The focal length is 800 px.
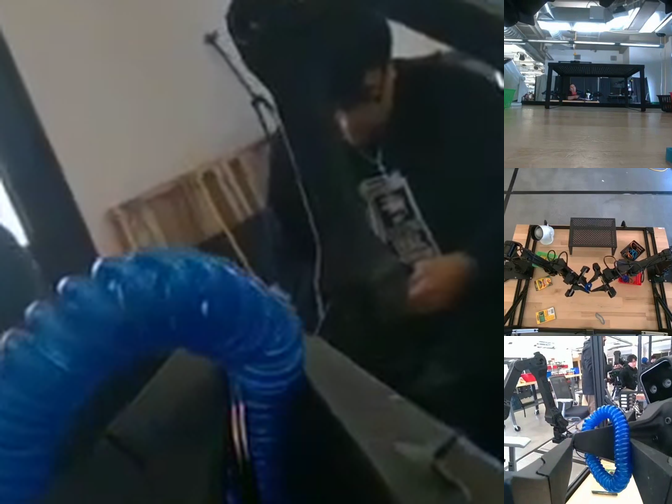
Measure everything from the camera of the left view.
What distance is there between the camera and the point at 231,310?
0.094 meters

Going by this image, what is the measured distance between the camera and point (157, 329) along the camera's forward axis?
0.092 metres

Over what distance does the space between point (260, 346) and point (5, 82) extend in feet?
1.707

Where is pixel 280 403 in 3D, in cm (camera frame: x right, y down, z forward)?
(0.3, 1.8, 9.5)

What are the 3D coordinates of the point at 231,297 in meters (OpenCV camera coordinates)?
(-0.003, 0.005, 0.094)

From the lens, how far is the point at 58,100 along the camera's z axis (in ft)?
11.022

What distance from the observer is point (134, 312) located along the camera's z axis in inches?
3.59

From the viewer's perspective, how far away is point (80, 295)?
0.093 m

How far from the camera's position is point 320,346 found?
0.342ft

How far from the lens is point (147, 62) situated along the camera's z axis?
3.528m

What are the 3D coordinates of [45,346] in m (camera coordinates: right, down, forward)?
(-0.024, 0.011, 0.091)

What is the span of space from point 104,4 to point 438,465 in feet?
11.899

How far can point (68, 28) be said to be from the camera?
3.383 m

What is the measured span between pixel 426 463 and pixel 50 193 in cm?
52.1

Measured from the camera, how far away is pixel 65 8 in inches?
133.17

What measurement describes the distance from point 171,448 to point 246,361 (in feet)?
0.078
